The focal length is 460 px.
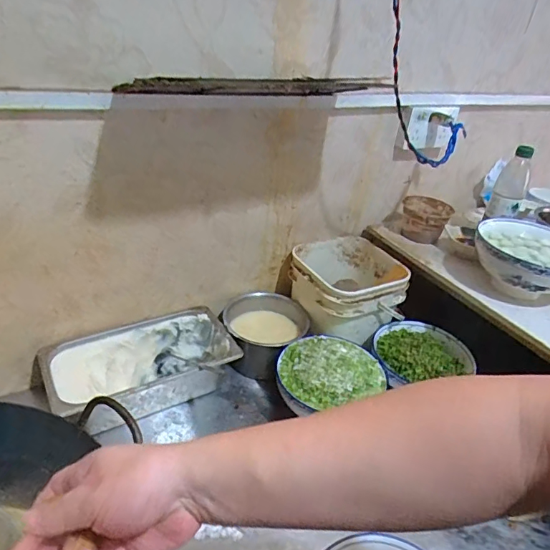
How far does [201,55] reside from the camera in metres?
0.71

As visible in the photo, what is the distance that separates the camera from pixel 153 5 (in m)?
0.64

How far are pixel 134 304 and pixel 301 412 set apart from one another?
37.4cm

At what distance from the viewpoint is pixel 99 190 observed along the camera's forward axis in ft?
2.42

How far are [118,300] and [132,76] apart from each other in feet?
1.28

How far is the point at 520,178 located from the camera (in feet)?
3.28

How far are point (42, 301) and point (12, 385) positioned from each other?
6.68 inches

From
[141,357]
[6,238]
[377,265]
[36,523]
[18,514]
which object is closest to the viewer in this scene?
[36,523]

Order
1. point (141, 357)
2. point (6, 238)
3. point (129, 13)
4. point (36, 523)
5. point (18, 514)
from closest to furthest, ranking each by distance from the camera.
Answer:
point (36, 523)
point (18, 514)
point (129, 13)
point (6, 238)
point (141, 357)

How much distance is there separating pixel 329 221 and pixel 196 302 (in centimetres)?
35.3

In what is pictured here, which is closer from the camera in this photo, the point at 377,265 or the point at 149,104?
the point at 149,104

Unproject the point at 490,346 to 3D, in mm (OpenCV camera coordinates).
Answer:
(442, 146, 942)

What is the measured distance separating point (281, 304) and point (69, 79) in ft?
1.94

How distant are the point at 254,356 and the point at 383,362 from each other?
0.812 ft

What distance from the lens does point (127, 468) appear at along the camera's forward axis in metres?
0.32

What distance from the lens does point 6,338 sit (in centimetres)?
77.4

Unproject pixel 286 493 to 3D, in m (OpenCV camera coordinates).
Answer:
(0.008, 0.149, 0.314)

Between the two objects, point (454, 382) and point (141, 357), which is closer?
point (454, 382)

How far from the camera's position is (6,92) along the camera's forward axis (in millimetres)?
601

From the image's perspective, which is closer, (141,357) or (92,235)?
(92,235)

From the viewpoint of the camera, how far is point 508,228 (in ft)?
3.05

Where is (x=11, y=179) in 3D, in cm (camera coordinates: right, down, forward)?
(-37.8, -13.7, 65.7)

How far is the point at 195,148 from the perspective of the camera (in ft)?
2.55
